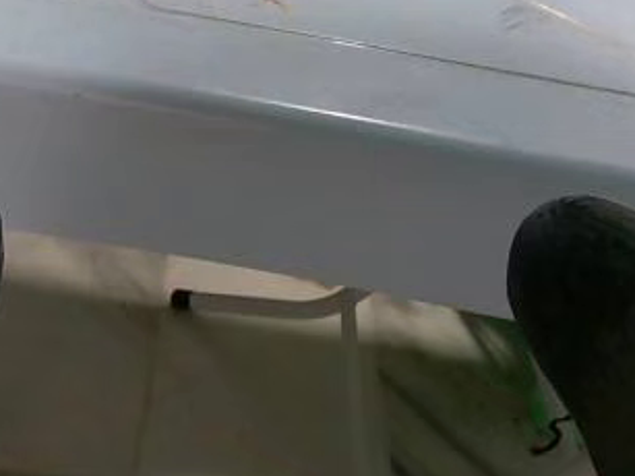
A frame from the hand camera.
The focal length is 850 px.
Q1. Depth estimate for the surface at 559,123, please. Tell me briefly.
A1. Around 0.195 m.

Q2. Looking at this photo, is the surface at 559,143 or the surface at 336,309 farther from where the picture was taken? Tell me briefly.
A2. The surface at 336,309 sits farther back.

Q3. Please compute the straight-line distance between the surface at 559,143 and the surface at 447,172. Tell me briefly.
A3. My estimate is 0.025 m.

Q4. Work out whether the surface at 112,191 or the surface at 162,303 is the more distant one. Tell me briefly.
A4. The surface at 162,303 lies farther out.

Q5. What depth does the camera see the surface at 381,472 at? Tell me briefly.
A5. Approximately 1.007 m.

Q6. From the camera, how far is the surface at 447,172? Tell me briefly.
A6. It's roughly 0.185 m from the lens.

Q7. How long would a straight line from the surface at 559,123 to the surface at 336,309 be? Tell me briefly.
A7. Somewhere around 1.000 m.

